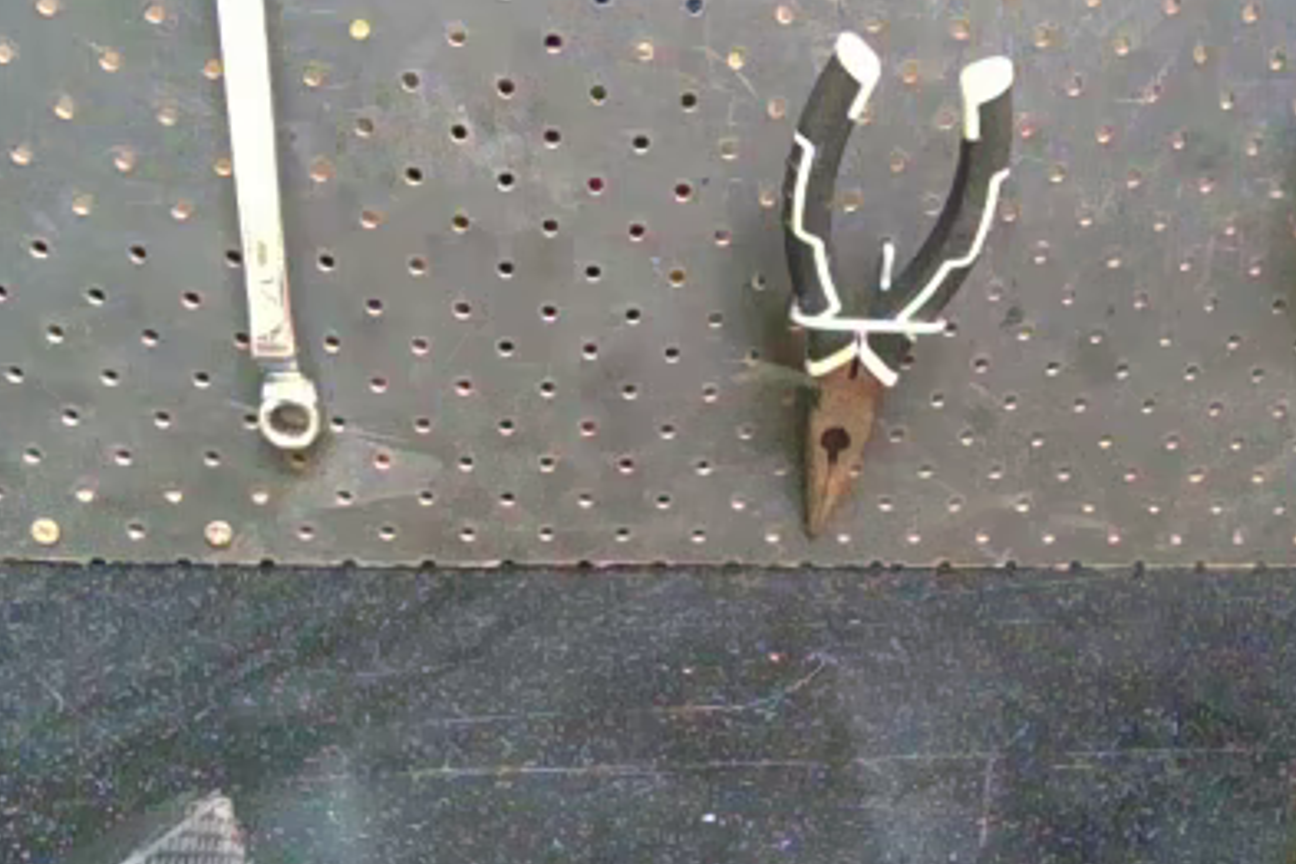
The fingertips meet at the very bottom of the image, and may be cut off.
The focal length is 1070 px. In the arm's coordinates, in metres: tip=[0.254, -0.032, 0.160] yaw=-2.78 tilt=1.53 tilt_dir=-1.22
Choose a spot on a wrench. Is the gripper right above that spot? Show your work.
Wrench: pixel (248, 8)
Spot straight below the gripper: below the image
Error right in the image ≈ -0.147 m
Error up in the image ≈ 0.225 m
Image right, in the arm's axes = (cos(yaw), sin(yaw)) = (cos(-2.78), sin(-2.78)) = (-0.935, -0.354)
Image up, in the arm's axes = (-sin(yaw), cos(yaw)) = (0.354, -0.935)
Move = error right × image right + error up × image up = -0.147 × (-0.935, -0.354) + 0.225 × (0.354, -0.935) = (0.217, -0.158) m
New position = tip + move = (0.254, -0.032) + (0.217, -0.158) = (0.471, -0.190) m
Length of the move = √(0.217² + (-0.158)²) = 0.268 m
Lined up (within 0.02 m)? 0.268 ≥ 0.02, so no
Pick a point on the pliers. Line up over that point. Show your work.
Pliers: pixel (859, 344)
Spot straight below the gripper: below the image
Error right in the image ≈ 0.027 m
Error up in the image ≈ 0.224 m
Image right, in the arm's axes = (cos(yaw), sin(yaw)) = (cos(-2.78), sin(-2.78)) = (-0.935, -0.354)
Image up, in the arm's axes = (-sin(yaw), cos(yaw)) = (0.354, -0.935)
Move = error right × image right + error up × image up = 0.027 × (-0.935, -0.354) + 0.224 × (0.354, -0.935) = (0.054, -0.219) m
New position = tip + move = (0.254, -0.032) + (0.054, -0.219) = (0.308, -0.251) m
Length of the move = √(0.054² + (-0.219)²) = 0.226 m
Lined up to begin with (within 0.02 m)? 0.226 ≥ 0.02, so no
